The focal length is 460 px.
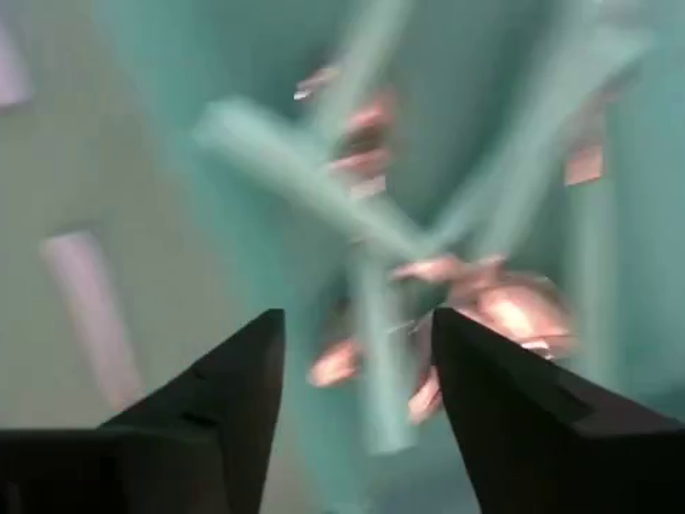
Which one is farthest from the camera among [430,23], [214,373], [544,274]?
[544,274]

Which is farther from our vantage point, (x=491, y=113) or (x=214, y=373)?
(x=491, y=113)

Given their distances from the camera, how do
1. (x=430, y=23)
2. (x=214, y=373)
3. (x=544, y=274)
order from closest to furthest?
(x=214, y=373) → (x=430, y=23) → (x=544, y=274)

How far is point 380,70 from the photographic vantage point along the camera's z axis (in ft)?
0.640

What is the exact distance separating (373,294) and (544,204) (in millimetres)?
86

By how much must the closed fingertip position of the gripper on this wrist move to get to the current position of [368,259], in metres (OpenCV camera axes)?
(0.005, -0.017, 0.103)

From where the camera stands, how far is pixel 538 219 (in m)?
0.211

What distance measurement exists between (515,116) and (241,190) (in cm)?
12.4

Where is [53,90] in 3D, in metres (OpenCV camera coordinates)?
(-0.131, -0.075, 0.205)

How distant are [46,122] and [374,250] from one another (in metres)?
0.162

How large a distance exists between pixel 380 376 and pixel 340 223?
0.250 feet

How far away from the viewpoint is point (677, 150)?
0.673 feet

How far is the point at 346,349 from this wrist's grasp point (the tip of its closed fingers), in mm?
112

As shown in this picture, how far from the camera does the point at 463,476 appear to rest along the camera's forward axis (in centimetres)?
24.4

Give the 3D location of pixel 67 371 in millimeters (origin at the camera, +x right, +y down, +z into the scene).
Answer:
(-154, 64, 254)

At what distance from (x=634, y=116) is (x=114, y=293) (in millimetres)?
257

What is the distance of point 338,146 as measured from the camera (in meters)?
0.199

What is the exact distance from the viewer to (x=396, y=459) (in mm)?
246

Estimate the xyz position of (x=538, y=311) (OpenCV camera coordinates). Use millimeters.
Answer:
(91, 25, 218)

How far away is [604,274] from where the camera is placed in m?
0.221

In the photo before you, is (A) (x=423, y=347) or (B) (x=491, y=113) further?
(A) (x=423, y=347)

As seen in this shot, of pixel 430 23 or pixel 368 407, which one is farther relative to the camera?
pixel 368 407

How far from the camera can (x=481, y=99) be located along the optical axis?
0.197 meters

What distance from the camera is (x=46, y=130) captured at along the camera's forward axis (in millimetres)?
210

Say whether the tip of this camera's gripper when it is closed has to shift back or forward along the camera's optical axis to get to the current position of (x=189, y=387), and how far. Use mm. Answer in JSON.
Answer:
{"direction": "back", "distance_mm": 43}

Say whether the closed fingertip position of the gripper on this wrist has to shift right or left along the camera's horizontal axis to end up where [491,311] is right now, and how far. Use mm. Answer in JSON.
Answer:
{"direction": "right", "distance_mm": 62}

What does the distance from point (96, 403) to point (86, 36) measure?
0.631ft
